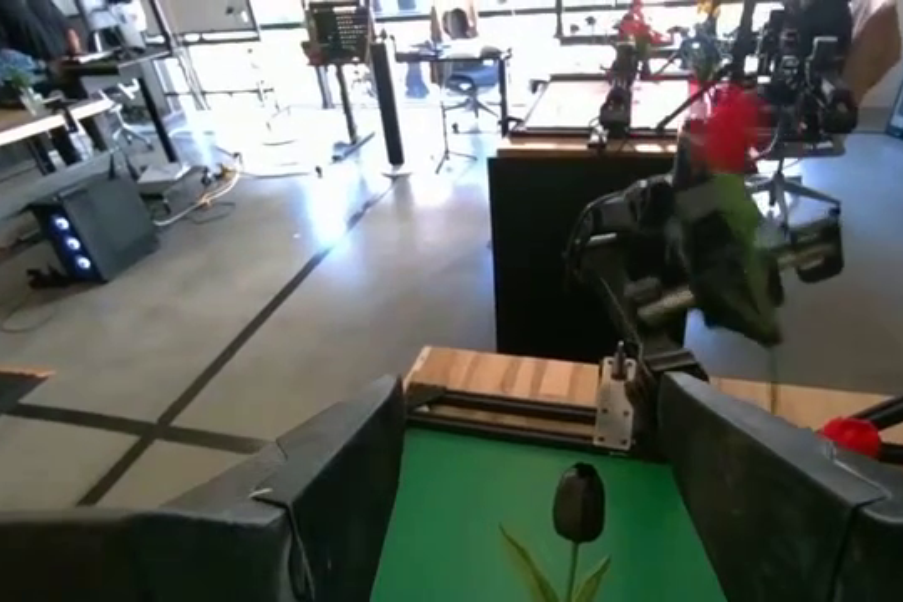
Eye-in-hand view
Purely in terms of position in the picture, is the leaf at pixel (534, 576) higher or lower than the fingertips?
lower
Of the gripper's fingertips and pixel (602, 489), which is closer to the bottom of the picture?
pixel (602, 489)
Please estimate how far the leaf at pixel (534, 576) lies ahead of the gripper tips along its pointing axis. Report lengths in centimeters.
18.2 centimeters
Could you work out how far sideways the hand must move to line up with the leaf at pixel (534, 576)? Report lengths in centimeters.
2.4 centimeters to the right
